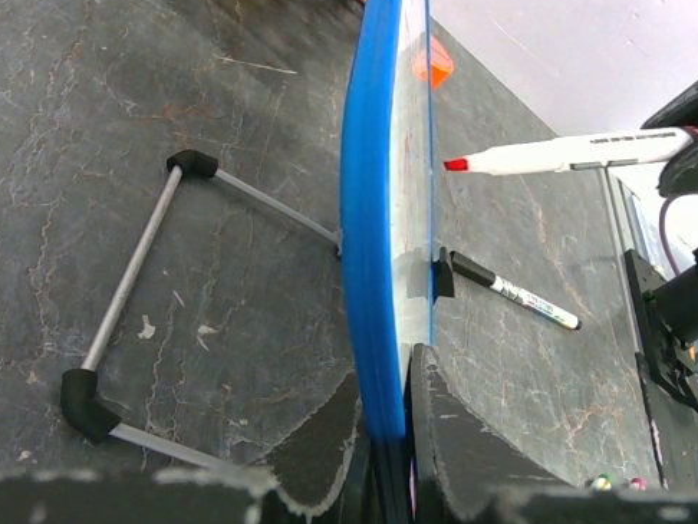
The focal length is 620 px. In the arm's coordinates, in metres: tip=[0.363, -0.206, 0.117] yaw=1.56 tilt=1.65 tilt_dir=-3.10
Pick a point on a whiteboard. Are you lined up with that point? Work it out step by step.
Whiteboard: pixel (377, 191)
Where the gripper would land if lowered straight down: (206, 520)
Gap right in the image ≈ -0.043 m, ignoring height (the point only appears right of the landing spot because of the viewpoint)
Gap up in the image ≈ -0.028 m, ignoring height (the point only appears above the landing spot because of the viewpoint)
Image right, in the arm's axes = (cos(yaw), sin(yaw)) = (cos(1.56), sin(1.56)) = (0.011, 1.000)
Image up, in the arm's axes = (-sin(yaw), cos(yaw)) = (-1.000, 0.011)
Move = gap right · image right + gap up · image up = -0.043 · (0.011, 1.000) + (-0.028) · (-1.000, 0.011) = (0.028, -0.043) m
Goal = tip + move = (0.363, -0.206) + (0.028, -0.043) = (0.391, -0.249) m
Distance to move = √(0.028² + (-0.043)²) = 0.051 m
Lined up (within 0.02 m)? 0.051 ≥ 0.02, so no
